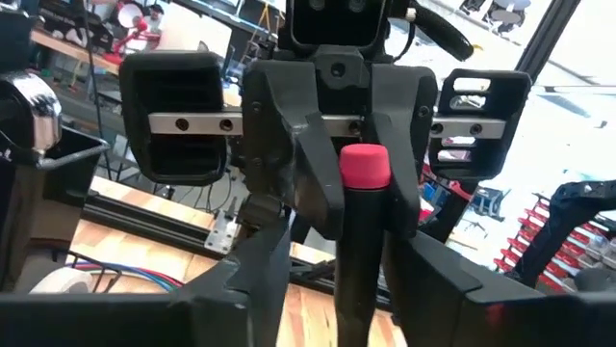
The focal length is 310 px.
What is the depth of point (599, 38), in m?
3.396
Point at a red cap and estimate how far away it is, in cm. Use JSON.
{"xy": [364, 166], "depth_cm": 8.4}
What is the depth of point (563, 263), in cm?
302.2
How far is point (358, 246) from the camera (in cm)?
8.7
